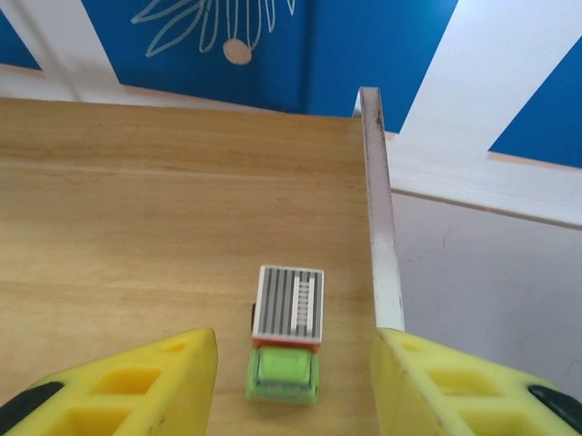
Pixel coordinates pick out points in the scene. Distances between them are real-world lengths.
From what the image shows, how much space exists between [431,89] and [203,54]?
0.286 metres

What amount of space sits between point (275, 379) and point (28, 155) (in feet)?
0.638

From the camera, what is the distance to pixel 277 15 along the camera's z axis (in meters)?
0.387

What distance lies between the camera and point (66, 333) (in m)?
0.162

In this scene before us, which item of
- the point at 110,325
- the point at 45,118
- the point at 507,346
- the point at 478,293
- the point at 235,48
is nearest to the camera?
the point at 110,325

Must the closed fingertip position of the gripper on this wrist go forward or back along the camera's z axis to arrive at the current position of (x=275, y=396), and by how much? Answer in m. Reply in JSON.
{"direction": "forward", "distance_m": 0.046}

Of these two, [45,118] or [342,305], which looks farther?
[45,118]

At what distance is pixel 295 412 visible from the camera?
15.0 cm

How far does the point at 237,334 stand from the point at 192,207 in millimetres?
74

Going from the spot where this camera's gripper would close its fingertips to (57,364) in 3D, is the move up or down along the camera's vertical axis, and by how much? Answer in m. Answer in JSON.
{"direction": "down", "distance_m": 0.031}

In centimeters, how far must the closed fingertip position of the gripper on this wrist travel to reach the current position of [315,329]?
3.8

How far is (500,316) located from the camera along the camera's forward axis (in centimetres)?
51.3

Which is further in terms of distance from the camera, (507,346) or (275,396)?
(507,346)

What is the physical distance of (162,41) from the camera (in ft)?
1.460

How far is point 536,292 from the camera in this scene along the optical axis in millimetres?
533

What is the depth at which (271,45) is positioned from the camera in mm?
420

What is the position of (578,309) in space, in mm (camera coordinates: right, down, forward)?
(428, 135, 524)

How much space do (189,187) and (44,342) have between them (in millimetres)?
101

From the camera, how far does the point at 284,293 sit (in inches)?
5.42

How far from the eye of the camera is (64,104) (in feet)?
0.755

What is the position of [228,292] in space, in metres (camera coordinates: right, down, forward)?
(-0.030, 0.036, 0.175)

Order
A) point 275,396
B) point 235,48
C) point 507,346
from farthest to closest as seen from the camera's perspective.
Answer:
point 507,346, point 235,48, point 275,396

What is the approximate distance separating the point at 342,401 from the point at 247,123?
166 mm

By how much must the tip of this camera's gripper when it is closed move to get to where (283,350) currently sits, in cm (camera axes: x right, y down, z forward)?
(-0.4, 1.5, 3.8)

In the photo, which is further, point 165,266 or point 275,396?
point 165,266

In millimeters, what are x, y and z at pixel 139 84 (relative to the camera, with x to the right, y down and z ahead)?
(-218, -196, 518)

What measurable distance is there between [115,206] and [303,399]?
13.9cm
